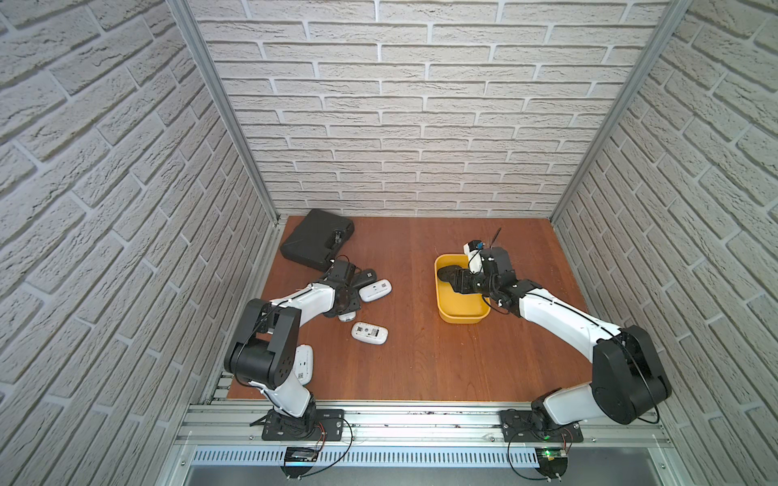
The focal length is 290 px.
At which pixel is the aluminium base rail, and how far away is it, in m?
(419, 435), 0.765 m
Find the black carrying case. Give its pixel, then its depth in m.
(314, 242), 1.070 m
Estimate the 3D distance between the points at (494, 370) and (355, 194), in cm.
80.0
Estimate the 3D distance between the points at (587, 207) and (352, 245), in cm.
87.7
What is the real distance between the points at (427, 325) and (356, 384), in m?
0.273
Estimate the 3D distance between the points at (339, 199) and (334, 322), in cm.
51.1
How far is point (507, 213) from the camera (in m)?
1.261
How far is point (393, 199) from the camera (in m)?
1.198
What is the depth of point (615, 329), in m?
0.478
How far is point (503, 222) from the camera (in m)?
1.230
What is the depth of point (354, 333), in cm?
89.4
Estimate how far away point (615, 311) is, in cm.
91.8
